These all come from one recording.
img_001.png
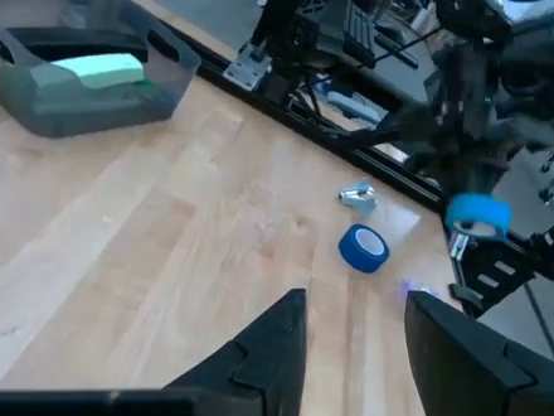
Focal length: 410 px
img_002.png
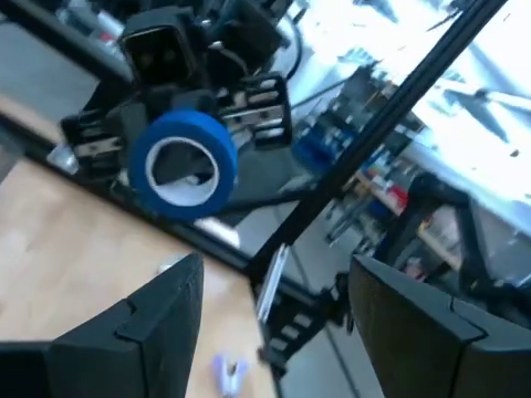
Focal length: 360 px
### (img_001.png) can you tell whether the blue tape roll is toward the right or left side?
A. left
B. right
B

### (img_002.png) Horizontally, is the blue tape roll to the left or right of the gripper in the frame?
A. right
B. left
B

